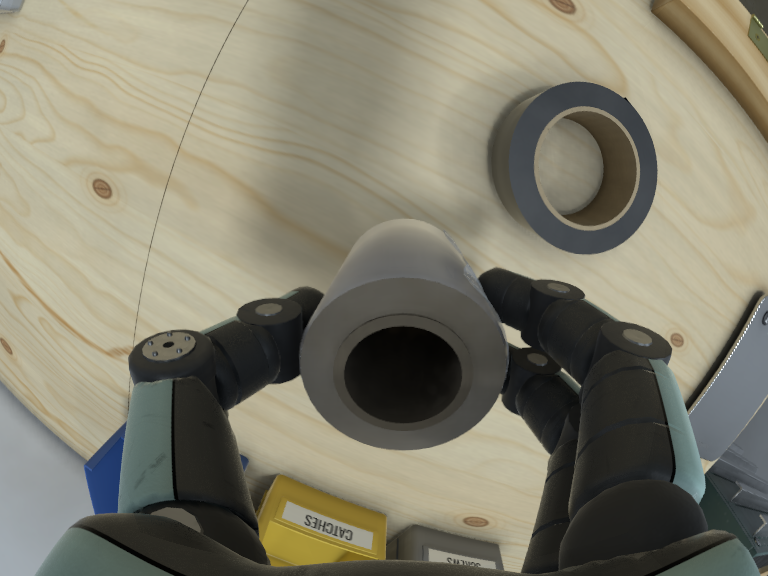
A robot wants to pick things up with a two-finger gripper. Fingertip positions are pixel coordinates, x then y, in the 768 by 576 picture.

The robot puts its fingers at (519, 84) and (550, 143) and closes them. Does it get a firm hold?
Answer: Yes

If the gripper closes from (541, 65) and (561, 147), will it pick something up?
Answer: Yes

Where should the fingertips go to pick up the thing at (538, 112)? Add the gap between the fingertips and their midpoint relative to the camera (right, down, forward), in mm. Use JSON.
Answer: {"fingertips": [[569, 75], [571, 134]], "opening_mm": 44, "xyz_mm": [132, -130, 210]}

